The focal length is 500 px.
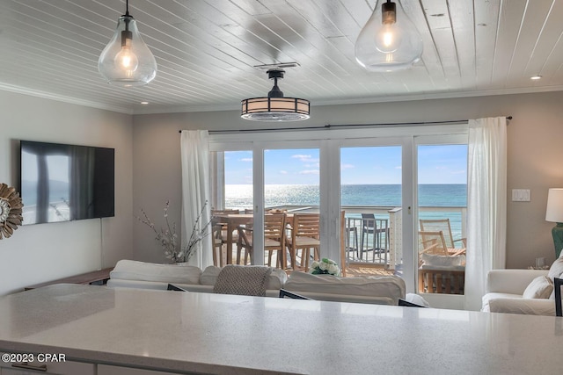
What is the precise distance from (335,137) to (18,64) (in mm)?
3307

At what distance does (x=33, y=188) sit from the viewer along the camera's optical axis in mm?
4883

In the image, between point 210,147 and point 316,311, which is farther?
point 210,147

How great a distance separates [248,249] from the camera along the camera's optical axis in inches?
244

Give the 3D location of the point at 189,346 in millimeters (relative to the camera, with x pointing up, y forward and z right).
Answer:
(-451, 1413, -260)

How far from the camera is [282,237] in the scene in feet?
20.0

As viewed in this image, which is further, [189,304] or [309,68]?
[309,68]

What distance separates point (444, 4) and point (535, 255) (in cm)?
341

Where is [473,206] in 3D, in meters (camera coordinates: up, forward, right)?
(-0.20, 5.14, 1.98)

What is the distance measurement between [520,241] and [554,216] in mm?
601

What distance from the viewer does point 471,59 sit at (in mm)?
3797

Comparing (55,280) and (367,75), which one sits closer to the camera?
(367,75)

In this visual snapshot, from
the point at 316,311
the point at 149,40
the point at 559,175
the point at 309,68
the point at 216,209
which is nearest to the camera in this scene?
the point at 316,311

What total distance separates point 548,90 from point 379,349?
451 centimetres

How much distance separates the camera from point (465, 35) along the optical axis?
10.3 ft

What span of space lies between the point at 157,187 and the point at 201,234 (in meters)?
0.88

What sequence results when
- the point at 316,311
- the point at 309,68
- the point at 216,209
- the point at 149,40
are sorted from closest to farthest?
1. the point at 316,311
2. the point at 149,40
3. the point at 309,68
4. the point at 216,209

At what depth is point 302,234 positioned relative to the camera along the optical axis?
5.96 meters

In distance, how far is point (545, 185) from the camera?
5.00 m

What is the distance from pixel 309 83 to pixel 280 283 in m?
2.32

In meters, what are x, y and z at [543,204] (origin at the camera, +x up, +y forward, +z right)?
(-0.17, 5.00, 2.62)

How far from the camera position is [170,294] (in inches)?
84.1

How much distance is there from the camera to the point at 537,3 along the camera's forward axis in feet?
8.45
